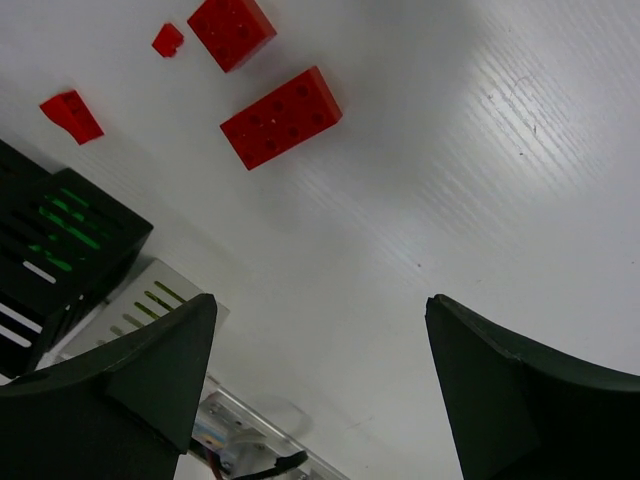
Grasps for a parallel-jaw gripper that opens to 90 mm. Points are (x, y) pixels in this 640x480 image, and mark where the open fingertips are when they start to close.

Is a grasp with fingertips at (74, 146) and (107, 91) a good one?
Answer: No

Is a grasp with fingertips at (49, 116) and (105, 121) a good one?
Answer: Yes

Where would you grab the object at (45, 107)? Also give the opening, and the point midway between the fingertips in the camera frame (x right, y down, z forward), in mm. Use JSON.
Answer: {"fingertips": [[21, 90], [129, 153]], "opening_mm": 80, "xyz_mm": [-170, -83, 263]}

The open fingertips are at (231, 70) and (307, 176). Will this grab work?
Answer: No

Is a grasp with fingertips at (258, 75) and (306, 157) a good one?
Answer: Yes

